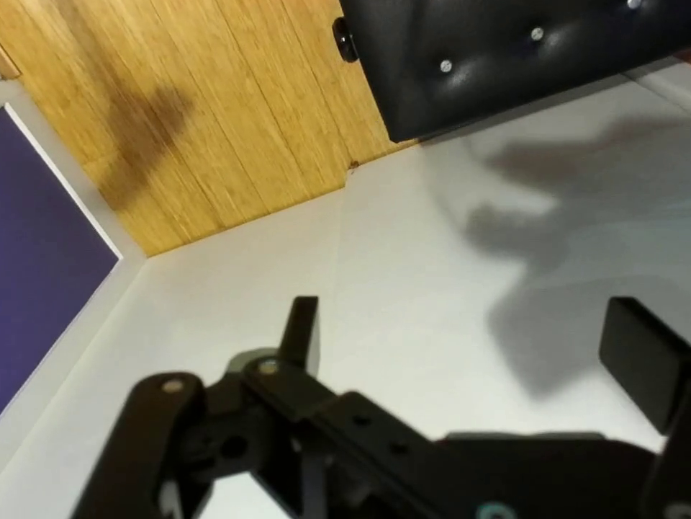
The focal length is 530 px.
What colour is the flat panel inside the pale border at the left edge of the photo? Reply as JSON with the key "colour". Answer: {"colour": "purple"}
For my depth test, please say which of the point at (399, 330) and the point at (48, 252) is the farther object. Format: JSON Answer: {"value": "point at (48, 252)"}
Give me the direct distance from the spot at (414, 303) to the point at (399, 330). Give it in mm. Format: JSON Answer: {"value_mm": 59}
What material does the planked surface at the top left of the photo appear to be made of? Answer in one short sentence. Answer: It appears to be made of wood.
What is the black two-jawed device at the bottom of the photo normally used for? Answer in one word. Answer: Gripping
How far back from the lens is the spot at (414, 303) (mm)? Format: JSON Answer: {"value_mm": 812}
